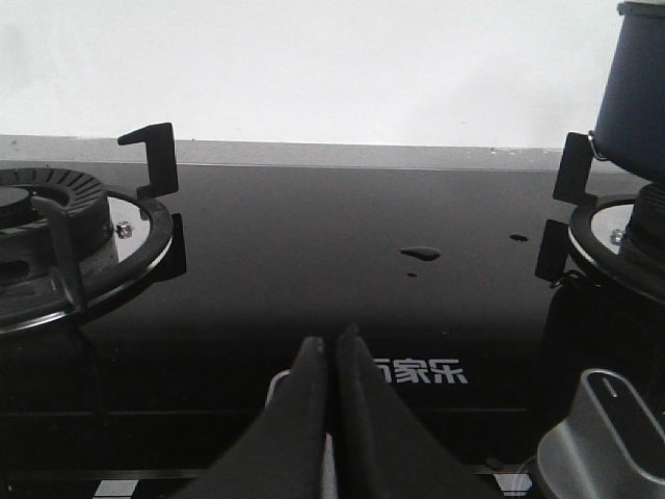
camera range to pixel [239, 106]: 21 inches
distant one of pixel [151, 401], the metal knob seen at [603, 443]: pixel [151, 401]
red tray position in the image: not found
